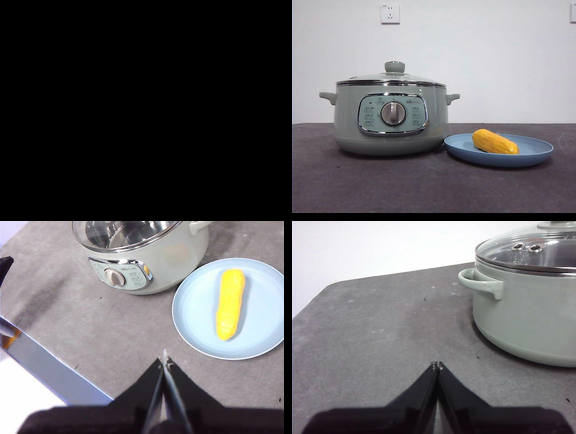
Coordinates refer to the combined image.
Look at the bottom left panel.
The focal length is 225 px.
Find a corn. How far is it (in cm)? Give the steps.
Position in the image: (230, 304)
Edges: (224, 340), (234, 269)
Apparent span = √((234 - 224)² + (340 - 269)²) = 72 px
Real span ≈ 12.6 cm
Distance = focal length × real span / apparent span = 225 × 12.6 / 72 = 39.4 cm
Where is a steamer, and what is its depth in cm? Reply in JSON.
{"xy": [150, 255], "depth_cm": 36.1}
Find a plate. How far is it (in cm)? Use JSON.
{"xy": [265, 306], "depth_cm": 38.0}
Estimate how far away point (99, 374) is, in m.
0.41
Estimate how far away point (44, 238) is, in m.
0.68
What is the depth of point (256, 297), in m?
0.39
